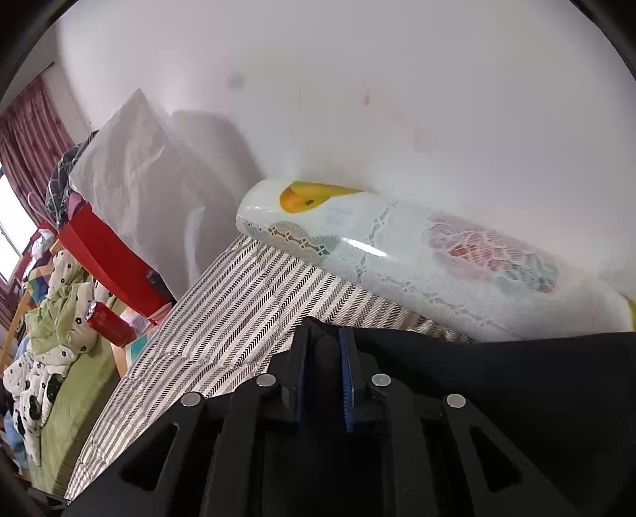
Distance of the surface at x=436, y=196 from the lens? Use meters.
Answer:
Approx. 0.139 m.
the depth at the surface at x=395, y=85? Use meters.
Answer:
Approx. 0.102 m.
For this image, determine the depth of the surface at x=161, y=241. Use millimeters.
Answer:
Approx. 246 mm.
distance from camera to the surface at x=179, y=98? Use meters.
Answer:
Approx. 0.169 m.
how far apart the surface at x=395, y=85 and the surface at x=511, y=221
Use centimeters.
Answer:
Approx. 10.6 cm.
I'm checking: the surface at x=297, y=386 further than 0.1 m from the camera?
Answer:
No.
